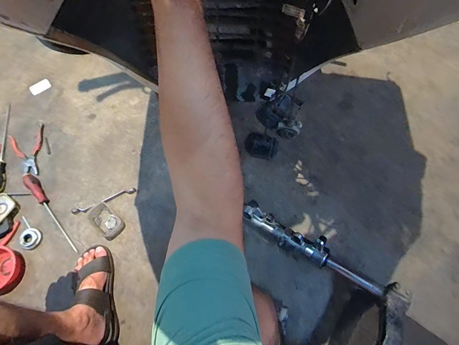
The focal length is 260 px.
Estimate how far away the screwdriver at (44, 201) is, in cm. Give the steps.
Edges: (22, 176), (78, 251)
True span across the line of sight ≈ 28.4 cm
Span in pixels = √((78 − 22)² + (251 − 176)²) = 94 px
Depth = focal length × true span ÷ span in pixels = 260 × 28.4 ÷ 94 = 78.6 cm
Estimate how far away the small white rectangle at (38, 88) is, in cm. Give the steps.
Edges: (30, 92), (49, 82)
True span across the line of sight ≈ 8.5 cm
Span in pixels = √((49 − 30)² + (92 − 82)²) = 21 px
Depth = focal length × true span ÷ span in pixels = 260 × 8.5 ÷ 21 = 105.2 cm
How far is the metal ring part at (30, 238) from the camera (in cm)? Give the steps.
Edges: (19, 238), (42, 238)
True span across the line of sight ≈ 7.0 cm
Span in pixels = 42 − 19 = 23 px
Depth = focal length × true span ÷ span in pixels = 260 × 7.0 ÷ 23 = 79.1 cm
